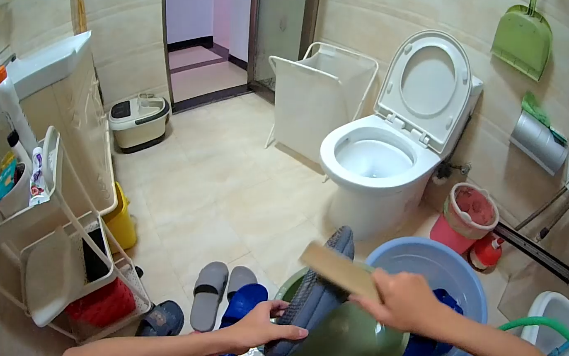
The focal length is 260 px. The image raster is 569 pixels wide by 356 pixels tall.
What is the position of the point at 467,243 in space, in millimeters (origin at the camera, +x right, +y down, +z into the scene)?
(855, 309, 948)

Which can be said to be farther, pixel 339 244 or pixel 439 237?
pixel 439 237

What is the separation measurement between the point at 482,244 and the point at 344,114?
2.979 ft

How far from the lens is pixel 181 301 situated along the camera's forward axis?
75.2cm

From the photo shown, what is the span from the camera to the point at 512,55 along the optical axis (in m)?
0.57

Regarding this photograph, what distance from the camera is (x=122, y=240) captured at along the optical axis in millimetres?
760

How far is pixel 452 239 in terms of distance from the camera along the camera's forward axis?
1.00 meters

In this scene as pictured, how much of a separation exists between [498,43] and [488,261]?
3.121ft

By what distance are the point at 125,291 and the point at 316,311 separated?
65.7 cm

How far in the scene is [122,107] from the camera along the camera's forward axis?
3.841 feet

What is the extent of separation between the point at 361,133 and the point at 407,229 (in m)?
0.54

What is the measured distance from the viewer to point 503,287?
0.82 metres

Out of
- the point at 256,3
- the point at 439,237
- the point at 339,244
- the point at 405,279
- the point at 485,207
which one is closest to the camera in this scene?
the point at 405,279

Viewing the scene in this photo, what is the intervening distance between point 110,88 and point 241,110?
875 mm

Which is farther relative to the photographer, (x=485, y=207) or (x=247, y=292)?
(x=485, y=207)

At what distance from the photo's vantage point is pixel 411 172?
2.638 ft

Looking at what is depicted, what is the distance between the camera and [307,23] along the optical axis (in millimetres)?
1229

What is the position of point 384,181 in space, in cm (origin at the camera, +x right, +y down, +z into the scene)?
(31.7, 1.0, 77.0)

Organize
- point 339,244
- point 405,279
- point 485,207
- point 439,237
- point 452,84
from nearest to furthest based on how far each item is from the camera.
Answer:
point 405,279 < point 339,244 < point 452,84 < point 485,207 < point 439,237

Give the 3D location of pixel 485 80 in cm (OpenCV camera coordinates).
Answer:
(82.6, -41.3, 75.6)

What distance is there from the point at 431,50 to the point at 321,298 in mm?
916

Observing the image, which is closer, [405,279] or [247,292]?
[405,279]

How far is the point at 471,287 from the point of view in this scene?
654 mm
